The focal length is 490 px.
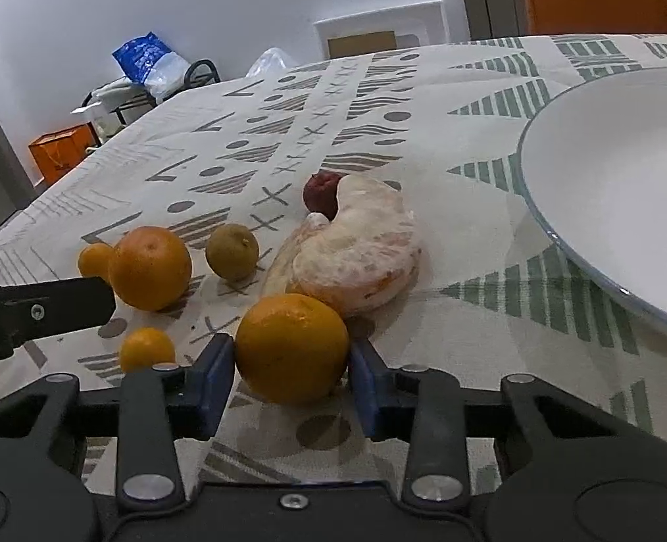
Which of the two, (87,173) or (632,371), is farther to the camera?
(87,173)

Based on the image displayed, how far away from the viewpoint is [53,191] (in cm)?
41.9

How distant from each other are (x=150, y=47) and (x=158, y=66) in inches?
4.66

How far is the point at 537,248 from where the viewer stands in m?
0.199

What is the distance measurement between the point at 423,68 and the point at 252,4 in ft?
4.994

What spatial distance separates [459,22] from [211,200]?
1508 mm

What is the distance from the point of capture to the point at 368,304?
0.614 feet

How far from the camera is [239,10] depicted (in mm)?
1646

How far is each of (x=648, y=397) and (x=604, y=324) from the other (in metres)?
0.035

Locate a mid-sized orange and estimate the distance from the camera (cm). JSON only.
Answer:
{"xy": [292, 345], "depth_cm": 13.4}

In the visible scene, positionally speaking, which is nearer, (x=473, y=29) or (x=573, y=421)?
(x=573, y=421)

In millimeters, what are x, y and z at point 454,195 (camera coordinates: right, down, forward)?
(61, -37, 240)

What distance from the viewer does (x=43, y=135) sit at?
2302 millimetres

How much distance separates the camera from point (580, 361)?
153 mm

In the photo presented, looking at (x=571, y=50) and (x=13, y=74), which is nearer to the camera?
(x=571, y=50)

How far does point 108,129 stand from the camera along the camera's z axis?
204.8 centimetres

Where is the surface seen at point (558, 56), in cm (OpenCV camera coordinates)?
(18.9, -17.2, 34.7)

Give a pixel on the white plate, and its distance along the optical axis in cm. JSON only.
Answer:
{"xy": [629, 162], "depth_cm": 21.2}

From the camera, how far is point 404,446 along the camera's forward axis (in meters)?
0.150
